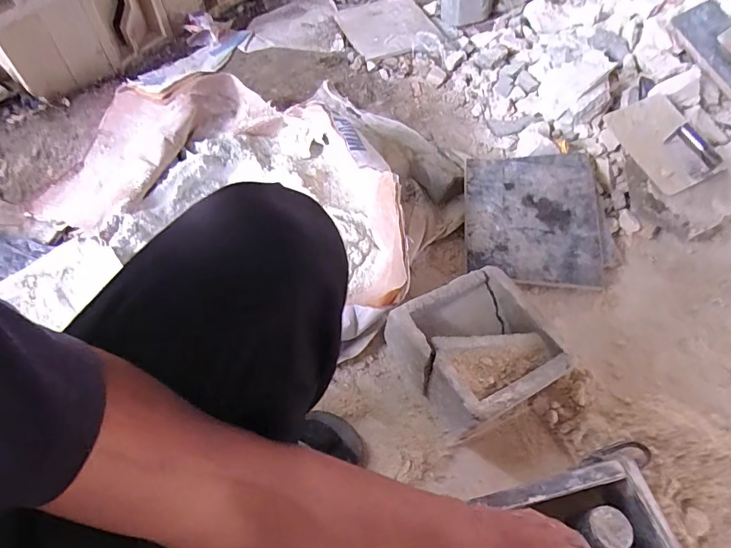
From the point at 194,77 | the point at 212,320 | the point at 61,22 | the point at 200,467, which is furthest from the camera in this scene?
the point at 61,22

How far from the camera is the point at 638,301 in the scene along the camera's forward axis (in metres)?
0.804

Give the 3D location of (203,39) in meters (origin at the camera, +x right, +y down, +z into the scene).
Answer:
(-0.404, -0.585, 1.094)

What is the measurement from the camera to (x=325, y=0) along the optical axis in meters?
1.303

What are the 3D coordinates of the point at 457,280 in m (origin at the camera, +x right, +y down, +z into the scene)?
(0.145, 0.010, 0.697)

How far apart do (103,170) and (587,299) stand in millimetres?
937

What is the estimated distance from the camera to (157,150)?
32.41 inches

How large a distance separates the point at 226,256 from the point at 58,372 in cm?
10.4

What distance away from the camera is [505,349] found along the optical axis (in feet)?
2.100

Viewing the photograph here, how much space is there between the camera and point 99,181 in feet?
2.684

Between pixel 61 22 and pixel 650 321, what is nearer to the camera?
pixel 650 321

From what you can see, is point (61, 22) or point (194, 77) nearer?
point (194, 77)

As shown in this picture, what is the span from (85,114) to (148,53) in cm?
27.7

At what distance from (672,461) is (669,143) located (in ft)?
1.965

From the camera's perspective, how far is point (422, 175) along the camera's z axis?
900 millimetres

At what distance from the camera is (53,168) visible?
34.63 inches

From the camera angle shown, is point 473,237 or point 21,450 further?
point 473,237

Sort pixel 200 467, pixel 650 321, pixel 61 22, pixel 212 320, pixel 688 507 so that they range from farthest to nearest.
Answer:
1. pixel 61 22
2. pixel 650 321
3. pixel 688 507
4. pixel 212 320
5. pixel 200 467

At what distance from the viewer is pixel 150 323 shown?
0.277 metres

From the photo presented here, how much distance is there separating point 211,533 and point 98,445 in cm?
9.1

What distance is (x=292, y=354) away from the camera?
292 mm

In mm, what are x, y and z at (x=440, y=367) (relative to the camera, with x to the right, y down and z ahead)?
(102, 129, 602)

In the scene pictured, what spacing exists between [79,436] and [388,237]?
582mm
